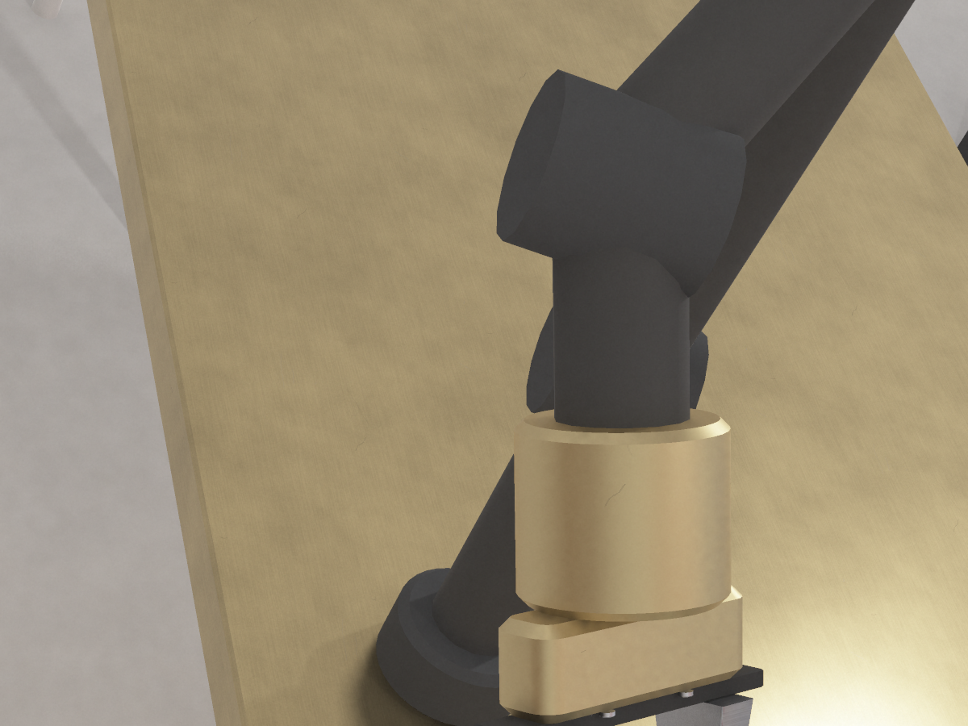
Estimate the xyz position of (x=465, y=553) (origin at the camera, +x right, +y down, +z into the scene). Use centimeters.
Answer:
(-0.8, 8.2, 110.3)

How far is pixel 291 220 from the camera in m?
1.363

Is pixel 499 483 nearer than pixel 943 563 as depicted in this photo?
Yes

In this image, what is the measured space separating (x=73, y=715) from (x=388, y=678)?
2.977 feet

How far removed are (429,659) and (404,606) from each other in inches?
1.16

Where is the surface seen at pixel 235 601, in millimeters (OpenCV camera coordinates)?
(-111, 106, 1134)

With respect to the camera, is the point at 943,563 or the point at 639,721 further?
the point at 943,563

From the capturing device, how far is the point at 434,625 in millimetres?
1120

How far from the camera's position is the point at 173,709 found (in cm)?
202.7

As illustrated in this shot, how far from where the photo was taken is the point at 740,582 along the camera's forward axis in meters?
1.283

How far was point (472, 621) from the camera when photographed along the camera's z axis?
1.107 meters

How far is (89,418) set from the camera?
2.241 m

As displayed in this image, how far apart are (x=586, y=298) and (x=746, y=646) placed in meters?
0.532

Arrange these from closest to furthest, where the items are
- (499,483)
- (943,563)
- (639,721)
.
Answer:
(499,483) < (639,721) < (943,563)

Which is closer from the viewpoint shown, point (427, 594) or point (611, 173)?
point (611, 173)

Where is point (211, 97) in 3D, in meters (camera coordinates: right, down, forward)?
(-0.151, -0.148, 1.420)

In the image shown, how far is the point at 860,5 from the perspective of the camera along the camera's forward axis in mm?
797

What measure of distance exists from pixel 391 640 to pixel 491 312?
0.292 m

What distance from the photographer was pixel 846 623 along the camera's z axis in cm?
129.2

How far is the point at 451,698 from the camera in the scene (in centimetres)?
111.4

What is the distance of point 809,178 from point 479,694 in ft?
1.968

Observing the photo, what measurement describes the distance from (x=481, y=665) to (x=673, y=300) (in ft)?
1.294

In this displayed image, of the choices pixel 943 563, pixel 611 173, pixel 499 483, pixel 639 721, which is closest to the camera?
pixel 611 173
